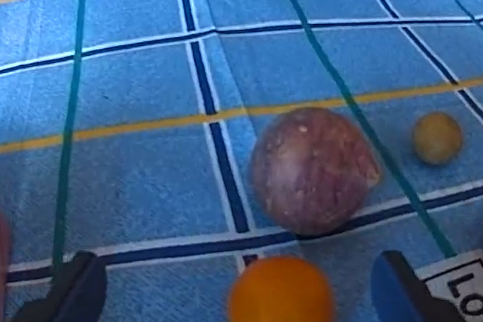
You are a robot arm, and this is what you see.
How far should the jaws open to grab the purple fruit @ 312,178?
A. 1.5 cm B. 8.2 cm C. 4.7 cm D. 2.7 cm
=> C. 4.7 cm
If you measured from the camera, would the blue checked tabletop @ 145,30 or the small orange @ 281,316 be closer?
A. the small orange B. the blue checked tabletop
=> A. the small orange
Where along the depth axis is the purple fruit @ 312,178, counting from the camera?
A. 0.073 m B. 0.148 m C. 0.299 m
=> B. 0.148 m
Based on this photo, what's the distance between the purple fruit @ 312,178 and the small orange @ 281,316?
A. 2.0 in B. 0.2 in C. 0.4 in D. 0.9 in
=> A. 2.0 in
